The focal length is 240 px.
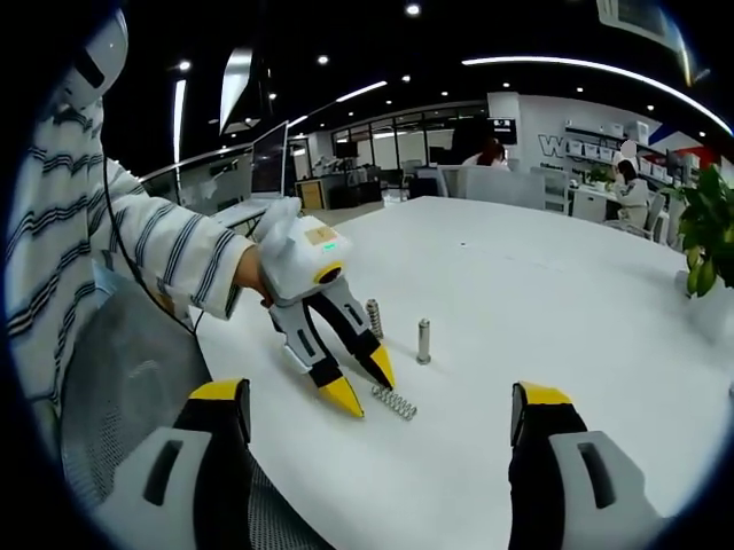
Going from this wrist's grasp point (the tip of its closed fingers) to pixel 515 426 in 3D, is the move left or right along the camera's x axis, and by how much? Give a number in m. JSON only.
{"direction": "right", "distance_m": 0.053}

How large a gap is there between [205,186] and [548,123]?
312.50 inches

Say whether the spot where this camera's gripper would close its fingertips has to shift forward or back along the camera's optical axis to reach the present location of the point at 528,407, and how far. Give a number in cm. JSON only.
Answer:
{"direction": "back", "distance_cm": 5.3}

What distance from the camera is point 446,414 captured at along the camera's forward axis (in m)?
0.206

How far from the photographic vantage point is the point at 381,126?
17.382ft

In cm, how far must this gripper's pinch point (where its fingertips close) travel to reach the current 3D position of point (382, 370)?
11.4

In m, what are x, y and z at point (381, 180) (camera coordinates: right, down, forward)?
(0.108, -2.335, 5.365)

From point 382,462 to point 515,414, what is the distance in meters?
0.144

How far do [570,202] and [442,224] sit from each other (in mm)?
2384

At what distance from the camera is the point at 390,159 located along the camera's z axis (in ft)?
18.338

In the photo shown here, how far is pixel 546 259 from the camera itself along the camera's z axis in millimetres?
466

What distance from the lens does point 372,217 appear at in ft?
3.047

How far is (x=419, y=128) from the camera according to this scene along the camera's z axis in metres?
5.070

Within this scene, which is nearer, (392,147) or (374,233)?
(374,233)

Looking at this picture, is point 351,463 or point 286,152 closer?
point 351,463

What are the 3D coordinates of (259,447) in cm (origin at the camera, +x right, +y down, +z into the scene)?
(-11.8, 16.9, 18.2)

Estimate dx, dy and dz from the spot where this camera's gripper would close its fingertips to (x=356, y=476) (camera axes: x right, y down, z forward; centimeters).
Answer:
(-2.2, 10.7, 3.3)

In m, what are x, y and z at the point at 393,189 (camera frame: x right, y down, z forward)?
(0.391, -2.056, 5.251)

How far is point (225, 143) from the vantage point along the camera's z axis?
4.490m

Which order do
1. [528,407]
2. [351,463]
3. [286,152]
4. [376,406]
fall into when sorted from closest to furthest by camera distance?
[528,407] → [351,463] → [376,406] → [286,152]

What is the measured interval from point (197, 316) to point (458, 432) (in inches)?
20.31

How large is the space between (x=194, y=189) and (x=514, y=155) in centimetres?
739.2

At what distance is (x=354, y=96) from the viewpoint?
4342 mm

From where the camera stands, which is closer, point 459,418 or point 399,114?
point 459,418

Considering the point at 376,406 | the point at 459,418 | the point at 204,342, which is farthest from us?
the point at 204,342

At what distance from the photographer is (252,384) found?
0.259 metres

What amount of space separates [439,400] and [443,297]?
19.6 centimetres
